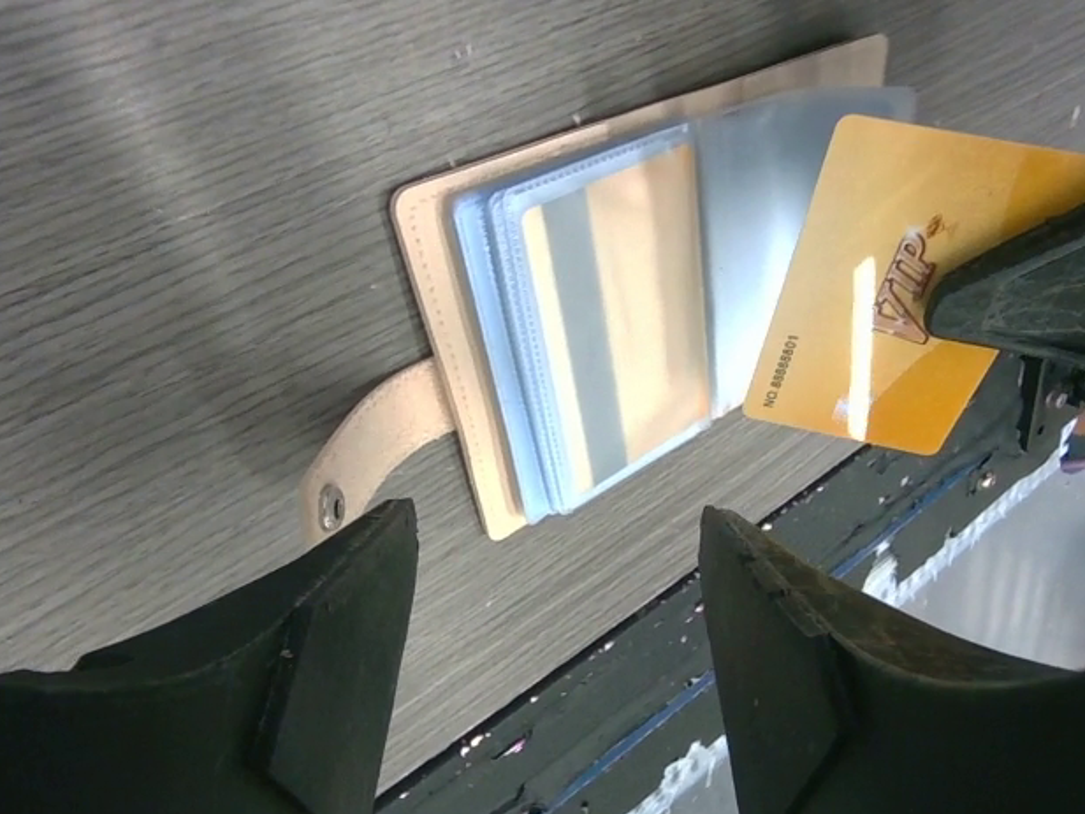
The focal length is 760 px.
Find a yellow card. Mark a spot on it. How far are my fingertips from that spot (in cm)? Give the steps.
Where the fingertips would meet: at (551, 517), depth ≈ 14.9 cm
Yellow card: at (927, 192), depth ≈ 16.3 cm
Forward = object depth - fingertip depth = 16.3 - 14.9 = 1.4 cm
Right of the fingertips ≈ 8.1 cm
Down from the fingertips ≈ -6.8 cm
Distance = √(forward² + right² + down²) = √(1.4² + 8.1² + (-6.8)²) = 10.7 cm
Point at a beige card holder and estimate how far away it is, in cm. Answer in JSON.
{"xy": [435, 399], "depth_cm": 19.2}
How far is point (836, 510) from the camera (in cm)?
33.4
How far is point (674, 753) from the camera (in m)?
0.334
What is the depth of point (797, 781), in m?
0.085
